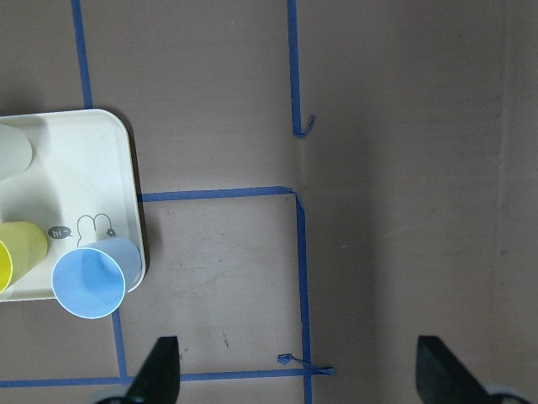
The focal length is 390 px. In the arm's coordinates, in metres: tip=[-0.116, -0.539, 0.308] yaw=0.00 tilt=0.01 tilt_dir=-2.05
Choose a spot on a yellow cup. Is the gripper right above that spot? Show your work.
Yellow cup: pixel (23, 241)
Going straight down, the gripper lands at: (284, 220)
Offset right in the image ≈ -0.287 m
Offset up in the image ≈ -0.012 m
Image right, in the arm's axes = (cos(yaw), sin(yaw)) = (cos(0.00), sin(0.00)) = (1.000, 0.000)
Image up, in the arm's axes = (-sin(yaw), cos(yaw)) = (0.000, 1.000)
Move = offset right × image right + offset up × image up = -0.287 × (1.000, 0.000) + (-0.012) × (0.000, 1.000) = (-0.287, -0.012) m
Goal = tip + move = (-0.116, -0.539) + (-0.287, -0.012) = (-0.403, -0.551) m
Length of the move = √((-0.287)² + (-0.012)²) = 0.287 m
Lined up (within 0.02 m)? 0.287 ≥ 0.02, so no
